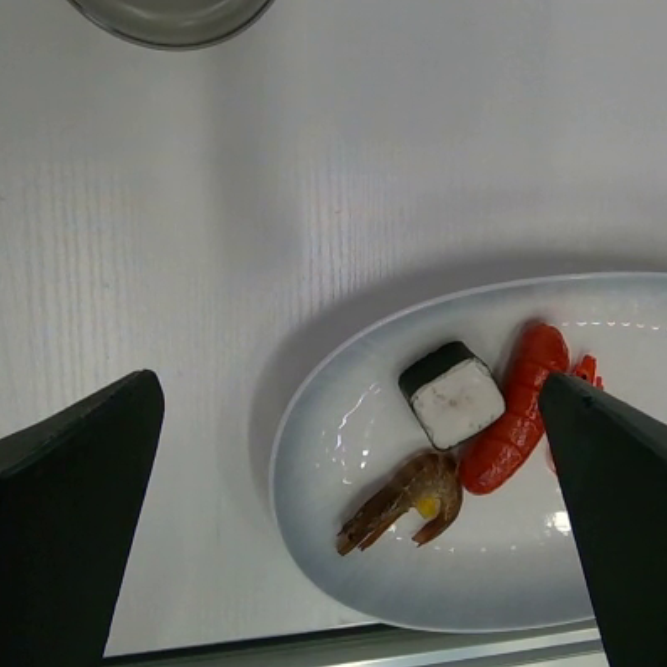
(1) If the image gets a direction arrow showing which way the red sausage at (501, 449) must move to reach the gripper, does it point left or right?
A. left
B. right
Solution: A
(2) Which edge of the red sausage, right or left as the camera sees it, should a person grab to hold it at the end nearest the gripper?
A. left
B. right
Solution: A
